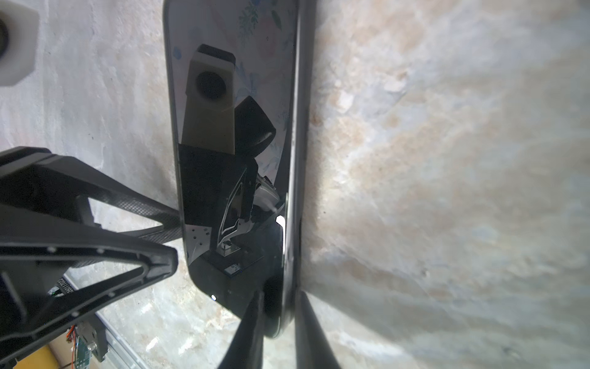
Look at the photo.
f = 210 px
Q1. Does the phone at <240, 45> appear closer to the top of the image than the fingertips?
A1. Yes.

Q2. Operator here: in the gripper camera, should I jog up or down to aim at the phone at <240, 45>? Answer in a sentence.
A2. Shift up.

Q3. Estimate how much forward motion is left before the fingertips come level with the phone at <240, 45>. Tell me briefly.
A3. Approximately 1.4 inches.

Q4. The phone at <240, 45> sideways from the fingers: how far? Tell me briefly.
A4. 0.6 inches left.

